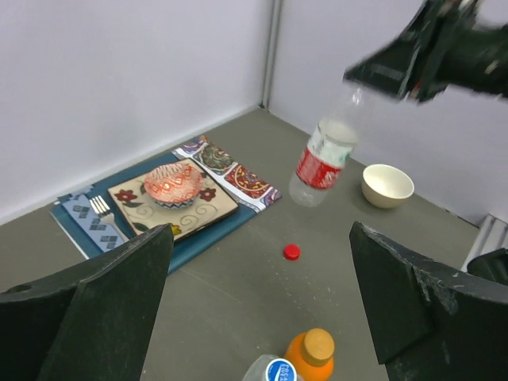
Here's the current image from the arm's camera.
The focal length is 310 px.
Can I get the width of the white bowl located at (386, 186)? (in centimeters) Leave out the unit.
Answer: 11.8
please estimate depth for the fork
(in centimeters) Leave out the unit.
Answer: 64.0
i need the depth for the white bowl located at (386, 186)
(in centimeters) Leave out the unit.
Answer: 75.1
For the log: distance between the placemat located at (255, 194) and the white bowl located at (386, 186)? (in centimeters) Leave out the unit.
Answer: 32.2
